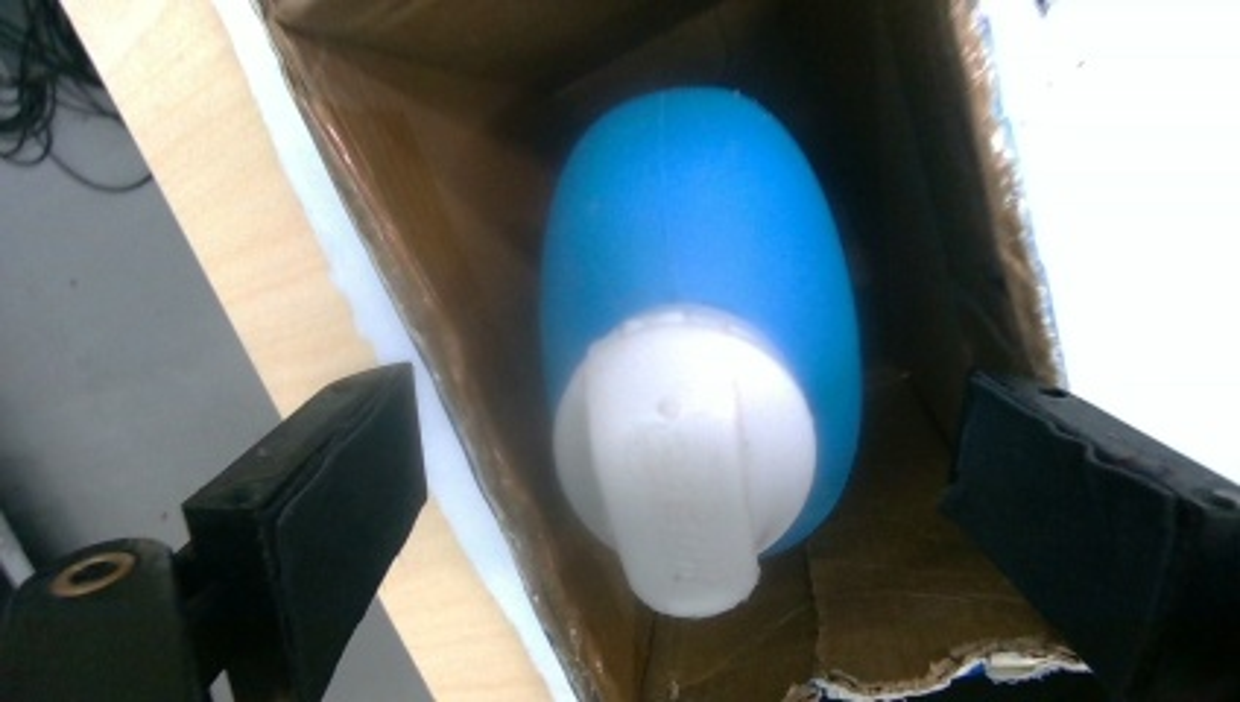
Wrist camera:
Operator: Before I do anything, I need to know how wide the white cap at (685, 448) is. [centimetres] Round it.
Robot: 3 centimetres.
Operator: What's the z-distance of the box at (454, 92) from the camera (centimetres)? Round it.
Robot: 15 centimetres.
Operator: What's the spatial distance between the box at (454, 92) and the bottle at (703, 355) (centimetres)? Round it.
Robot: 11 centimetres.
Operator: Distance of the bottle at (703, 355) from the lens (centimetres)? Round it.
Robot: 7 centimetres.
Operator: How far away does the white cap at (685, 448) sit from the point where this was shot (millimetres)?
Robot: 70 millimetres.
